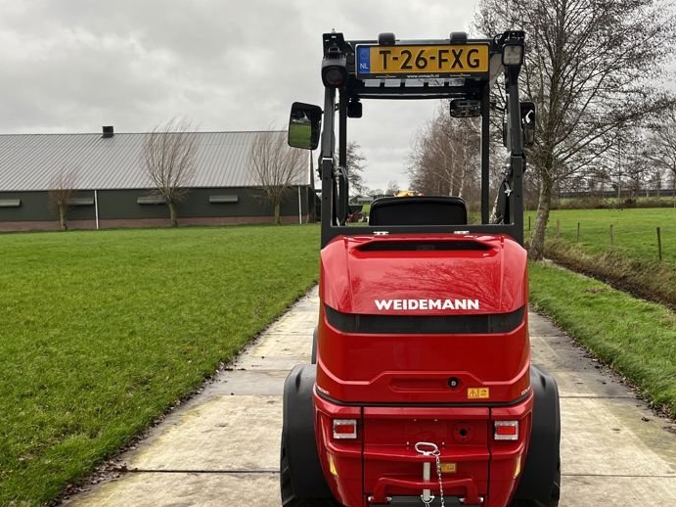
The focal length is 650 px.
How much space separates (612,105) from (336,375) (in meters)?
16.8

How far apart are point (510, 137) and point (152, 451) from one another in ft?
11.0

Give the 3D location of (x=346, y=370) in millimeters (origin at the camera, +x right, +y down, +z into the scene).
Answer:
(40, 513, 2826)

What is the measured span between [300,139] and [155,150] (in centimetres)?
5019

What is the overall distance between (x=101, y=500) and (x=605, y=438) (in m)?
3.57

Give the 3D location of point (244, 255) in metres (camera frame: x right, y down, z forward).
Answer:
(-3.04, 0.10, 21.36)

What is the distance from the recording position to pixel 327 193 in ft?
12.9

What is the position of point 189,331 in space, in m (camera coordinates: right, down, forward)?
(-2.00, 1.06, 8.88)

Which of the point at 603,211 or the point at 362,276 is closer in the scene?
the point at 362,276

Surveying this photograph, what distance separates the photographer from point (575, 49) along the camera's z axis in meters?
16.7

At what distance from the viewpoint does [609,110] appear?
1738cm

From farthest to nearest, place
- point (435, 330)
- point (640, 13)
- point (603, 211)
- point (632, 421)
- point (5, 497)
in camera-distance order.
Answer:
point (603, 211) → point (640, 13) → point (632, 421) → point (5, 497) → point (435, 330)

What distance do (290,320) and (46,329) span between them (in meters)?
3.46

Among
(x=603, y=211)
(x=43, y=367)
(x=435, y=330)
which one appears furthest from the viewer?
(x=603, y=211)

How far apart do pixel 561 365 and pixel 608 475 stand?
314cm

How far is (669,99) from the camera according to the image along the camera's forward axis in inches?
665

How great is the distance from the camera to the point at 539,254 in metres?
18.9

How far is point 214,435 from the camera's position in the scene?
16.7 ft

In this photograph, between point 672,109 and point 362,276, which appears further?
point 672,109

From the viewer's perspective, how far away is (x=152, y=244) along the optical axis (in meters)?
28.3

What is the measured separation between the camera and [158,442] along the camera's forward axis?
4983 mm

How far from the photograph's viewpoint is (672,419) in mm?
5247

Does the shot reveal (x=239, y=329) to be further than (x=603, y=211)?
No
